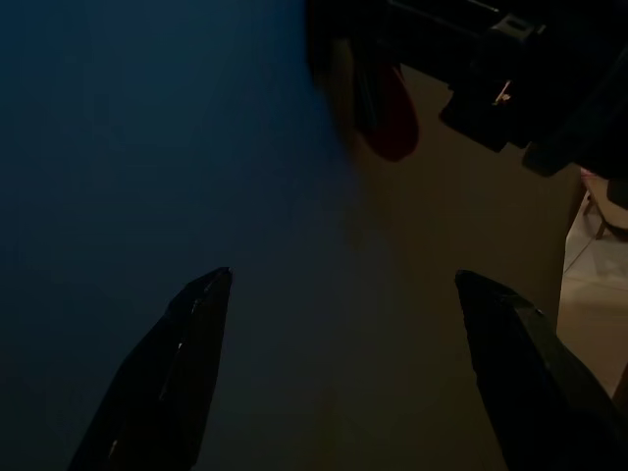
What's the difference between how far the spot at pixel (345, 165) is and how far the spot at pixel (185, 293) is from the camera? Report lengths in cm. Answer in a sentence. With the spot at pixel (185, 293) set to zero depth, the spot at pixel (345, 165) sits at 11.7 cm.
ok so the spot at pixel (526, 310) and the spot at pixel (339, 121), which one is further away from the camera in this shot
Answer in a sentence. Of the two, the spot at pixel (526, 310) and the spot at pixel (339, 121), the farther is the spot at pixel (339, 121).
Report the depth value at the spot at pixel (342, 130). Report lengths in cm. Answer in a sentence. The camera is separated from the spot at pixel (342, 130) by 20.1 cm.
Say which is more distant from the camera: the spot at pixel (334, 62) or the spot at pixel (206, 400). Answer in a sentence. Of the spot at pixel (334, 62) and the spot at pixel (206, 400), the camera is farther from the spot at pixel (334, 62).
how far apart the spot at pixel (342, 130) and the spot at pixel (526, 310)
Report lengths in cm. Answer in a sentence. From the spot at pixel (342, 130) to the spot at pixel (526, 310) it is 14.3 cm.
